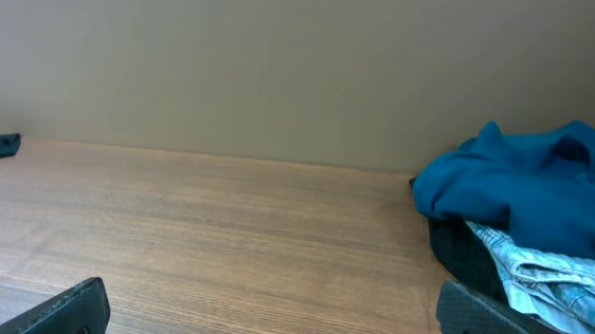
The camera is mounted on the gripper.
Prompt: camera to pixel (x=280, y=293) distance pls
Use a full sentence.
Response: Along the camera's viewing axis, pixel (x=280, y=293) is 34.7 cm out.

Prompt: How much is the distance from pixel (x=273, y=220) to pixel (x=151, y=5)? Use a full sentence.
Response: Taking depth into account, pixel (x=273, y=220) and pixel (x=151, y=5) are 41.0 cm apart.

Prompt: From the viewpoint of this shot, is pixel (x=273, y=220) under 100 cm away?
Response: yes

